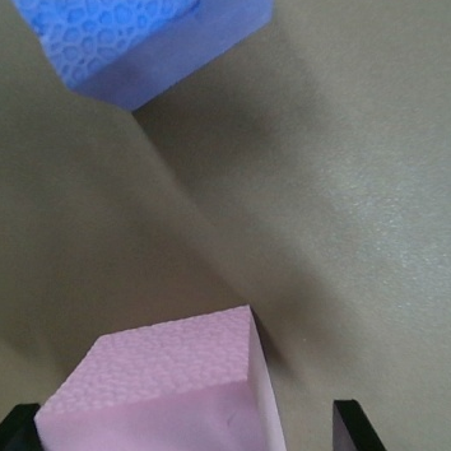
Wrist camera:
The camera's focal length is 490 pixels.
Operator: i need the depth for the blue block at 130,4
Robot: Its depth is about 4.3 inches.
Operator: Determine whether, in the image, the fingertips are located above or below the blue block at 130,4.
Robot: The fingertips appear below the blue block at 130,4 in the image.
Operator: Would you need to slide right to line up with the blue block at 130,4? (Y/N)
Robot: N
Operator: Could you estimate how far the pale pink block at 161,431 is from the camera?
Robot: Roughly 4.9 inches from the viewpoint.
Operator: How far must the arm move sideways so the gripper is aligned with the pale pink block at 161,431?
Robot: Around 0.2 inches to the left.
